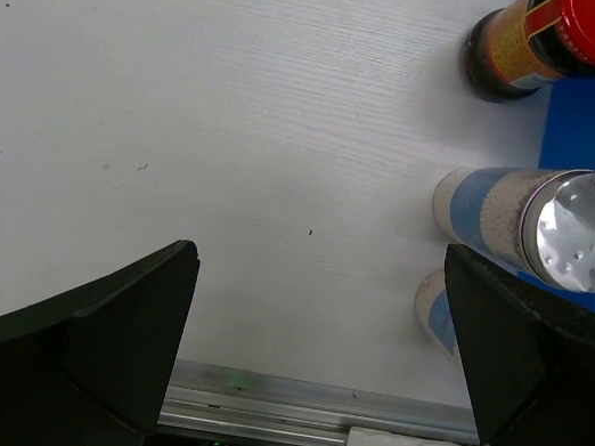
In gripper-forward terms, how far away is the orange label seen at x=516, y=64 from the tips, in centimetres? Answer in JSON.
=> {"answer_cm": 15.4}
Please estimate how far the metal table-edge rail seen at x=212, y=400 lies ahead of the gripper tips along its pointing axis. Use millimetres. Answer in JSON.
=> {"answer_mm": 20}
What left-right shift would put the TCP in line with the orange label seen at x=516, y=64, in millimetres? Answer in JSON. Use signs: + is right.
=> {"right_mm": 115}
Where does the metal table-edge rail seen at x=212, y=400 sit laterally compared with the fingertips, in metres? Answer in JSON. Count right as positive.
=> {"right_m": -0.092}
